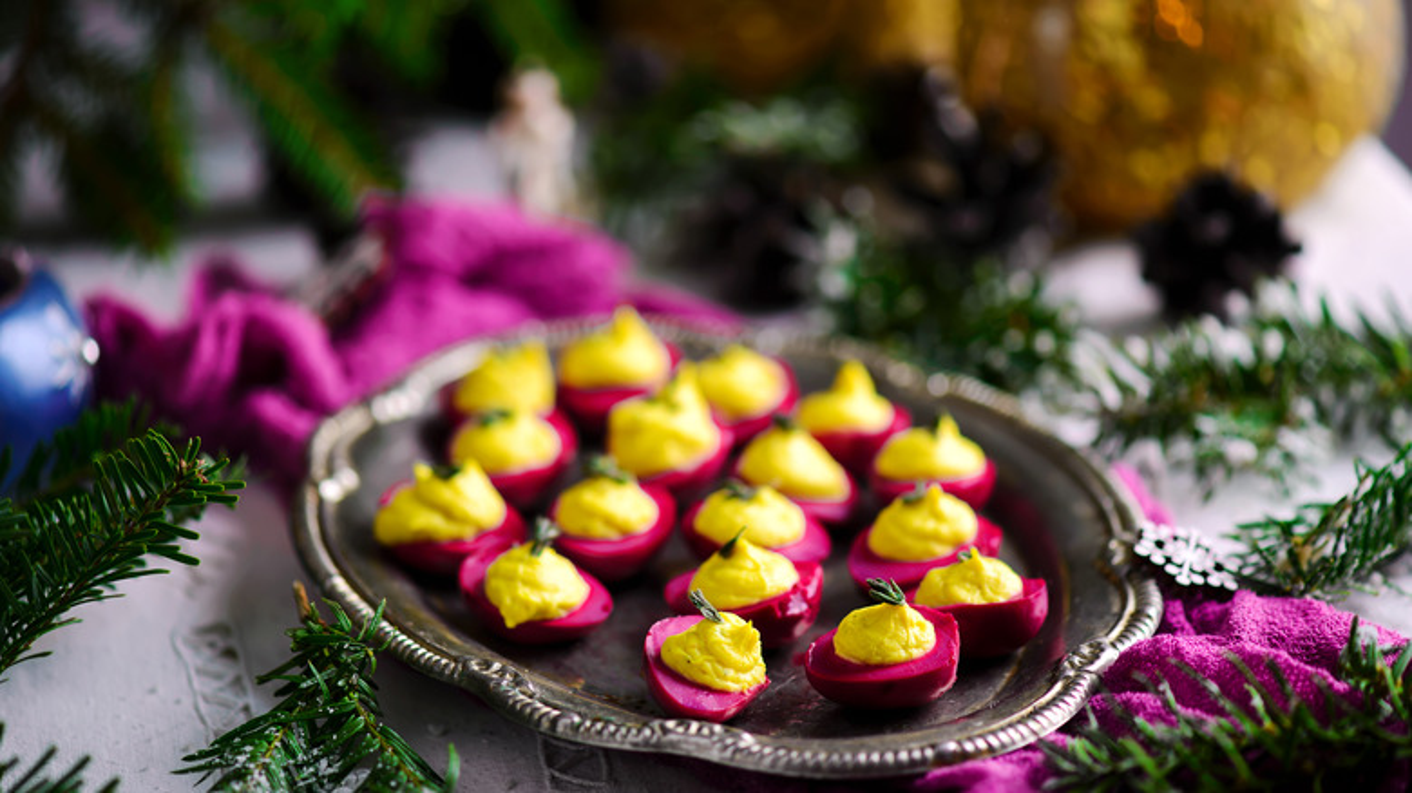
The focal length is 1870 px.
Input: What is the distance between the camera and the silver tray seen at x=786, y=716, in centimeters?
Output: 61.5
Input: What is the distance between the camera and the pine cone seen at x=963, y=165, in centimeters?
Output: 87.0
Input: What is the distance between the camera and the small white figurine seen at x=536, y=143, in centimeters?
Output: 90.6
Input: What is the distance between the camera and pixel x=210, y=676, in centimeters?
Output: 65.7
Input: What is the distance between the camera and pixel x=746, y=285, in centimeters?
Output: 88.8
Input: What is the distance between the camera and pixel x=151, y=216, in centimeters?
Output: 87.0
